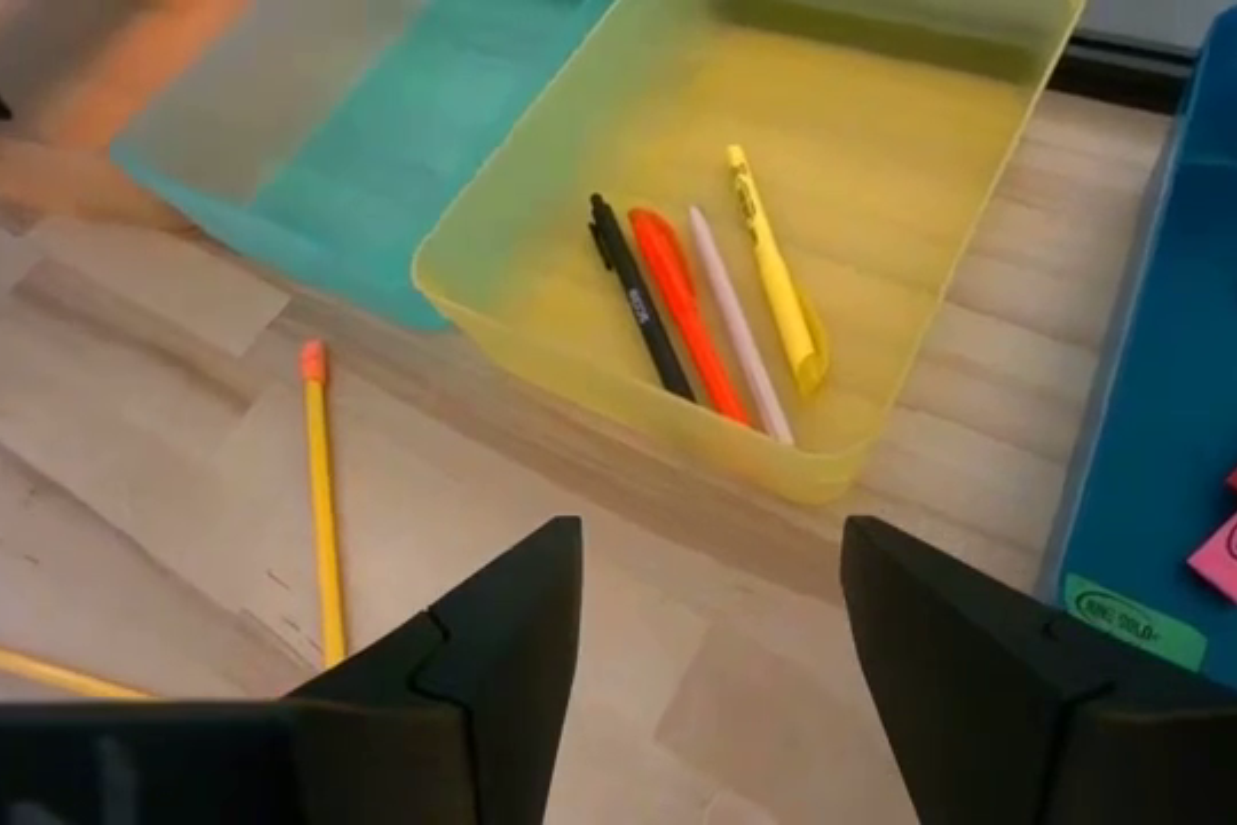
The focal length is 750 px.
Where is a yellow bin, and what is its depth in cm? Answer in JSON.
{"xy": [871, 92], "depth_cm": 37.3}
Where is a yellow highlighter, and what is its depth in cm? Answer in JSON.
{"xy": [800, 324], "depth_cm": 31.0}
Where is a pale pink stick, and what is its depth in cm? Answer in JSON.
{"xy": [743, 342], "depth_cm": 31.3}
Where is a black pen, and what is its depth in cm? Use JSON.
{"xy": [605, 230], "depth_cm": 35.1}
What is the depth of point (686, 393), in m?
0.312
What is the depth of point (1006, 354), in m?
0.299
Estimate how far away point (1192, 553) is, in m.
0.251
